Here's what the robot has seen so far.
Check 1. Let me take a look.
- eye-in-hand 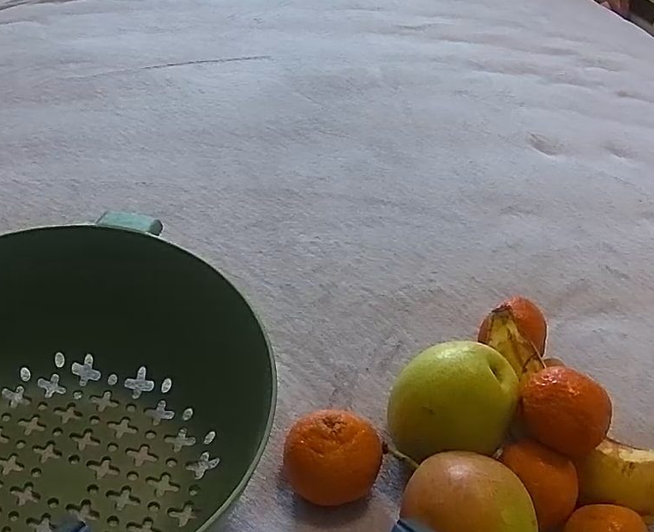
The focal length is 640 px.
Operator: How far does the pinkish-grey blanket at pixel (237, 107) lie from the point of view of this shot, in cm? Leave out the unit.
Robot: 61.2
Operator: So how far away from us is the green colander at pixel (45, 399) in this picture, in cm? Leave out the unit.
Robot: 31.4
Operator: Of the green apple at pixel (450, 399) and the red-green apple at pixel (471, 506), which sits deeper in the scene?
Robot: green apple
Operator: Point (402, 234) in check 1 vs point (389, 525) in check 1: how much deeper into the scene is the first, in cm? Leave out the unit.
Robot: 18.2
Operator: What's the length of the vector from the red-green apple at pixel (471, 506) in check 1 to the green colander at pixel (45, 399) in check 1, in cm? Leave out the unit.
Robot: 22.5
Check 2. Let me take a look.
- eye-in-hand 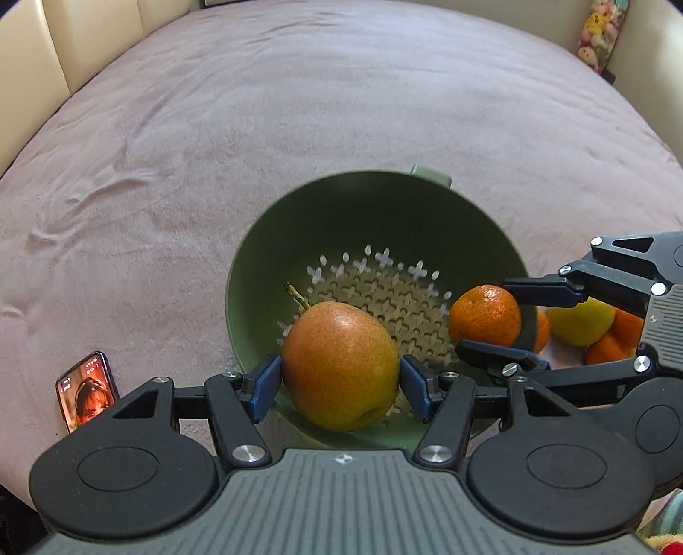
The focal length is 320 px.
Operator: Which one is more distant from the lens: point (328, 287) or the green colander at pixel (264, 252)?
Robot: point (328, 287)
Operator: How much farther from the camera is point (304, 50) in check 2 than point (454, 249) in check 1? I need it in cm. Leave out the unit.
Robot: 9.4
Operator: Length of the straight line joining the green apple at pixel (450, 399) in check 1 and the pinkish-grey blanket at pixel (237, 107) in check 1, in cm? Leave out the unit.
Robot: 41.3
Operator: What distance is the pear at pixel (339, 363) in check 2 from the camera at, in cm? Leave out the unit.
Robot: 12.9
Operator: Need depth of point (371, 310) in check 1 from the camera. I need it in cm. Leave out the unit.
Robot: 40.0
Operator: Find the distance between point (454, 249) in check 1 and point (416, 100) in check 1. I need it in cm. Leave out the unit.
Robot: 26.7
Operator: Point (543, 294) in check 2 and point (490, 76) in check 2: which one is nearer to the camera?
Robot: point (543, 294) in check 2
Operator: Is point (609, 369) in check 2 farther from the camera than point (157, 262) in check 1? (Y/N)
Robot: N
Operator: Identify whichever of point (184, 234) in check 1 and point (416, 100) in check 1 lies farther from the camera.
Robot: point (416, 100) in check 1
